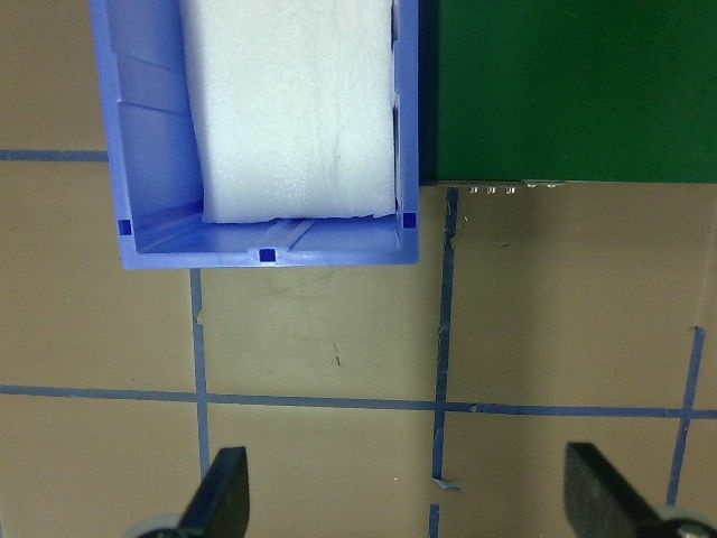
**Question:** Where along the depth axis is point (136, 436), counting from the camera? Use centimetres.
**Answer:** Roughly 54.2 centimetres.

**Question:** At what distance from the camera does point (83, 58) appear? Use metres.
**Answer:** It's about 0.458 metres away.

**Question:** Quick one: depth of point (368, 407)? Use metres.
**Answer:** 0.522 metres or so.

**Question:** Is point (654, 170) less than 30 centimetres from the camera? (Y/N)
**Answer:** N

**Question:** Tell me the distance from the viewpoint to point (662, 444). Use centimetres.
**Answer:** That's 51.7 centimetres.

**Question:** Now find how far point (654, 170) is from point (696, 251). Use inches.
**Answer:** I get 5.2 inches.

